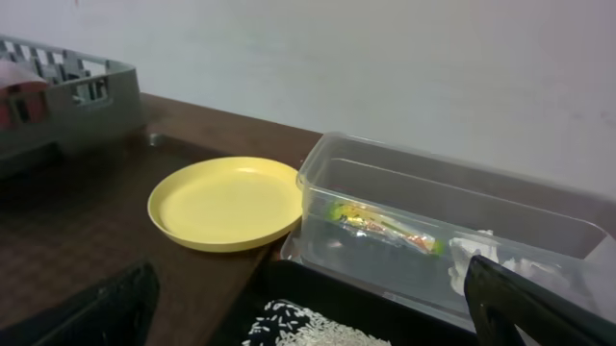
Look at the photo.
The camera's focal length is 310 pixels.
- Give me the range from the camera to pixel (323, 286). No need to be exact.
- 276 mm
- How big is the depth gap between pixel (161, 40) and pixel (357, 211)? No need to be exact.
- 297 mm
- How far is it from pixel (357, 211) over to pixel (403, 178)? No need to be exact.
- 75 mm
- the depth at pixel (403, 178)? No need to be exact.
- 370 mm
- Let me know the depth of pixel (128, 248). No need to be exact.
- 311 mm
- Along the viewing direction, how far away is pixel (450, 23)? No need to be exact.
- 490 mm
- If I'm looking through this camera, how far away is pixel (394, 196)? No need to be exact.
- 384 mm
